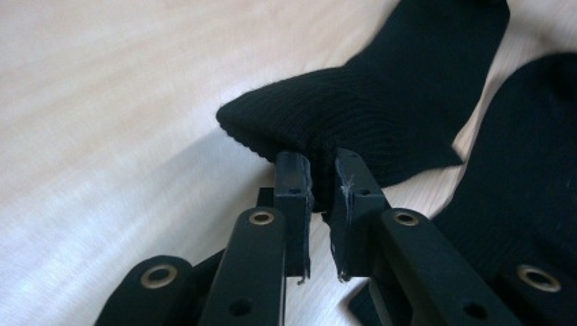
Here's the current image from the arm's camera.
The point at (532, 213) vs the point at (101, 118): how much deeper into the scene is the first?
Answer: 1.1 inches.
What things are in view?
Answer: Black ribbed fabric items, gripper, pale surface
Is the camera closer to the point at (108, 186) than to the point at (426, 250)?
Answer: No.
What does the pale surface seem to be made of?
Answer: Light-coloured wood
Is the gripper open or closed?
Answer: The gripper is nearly closed, with a narrow gap between its fingers.
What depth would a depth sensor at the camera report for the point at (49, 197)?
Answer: 5.0 inches.
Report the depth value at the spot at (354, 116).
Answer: 5.1 inches.
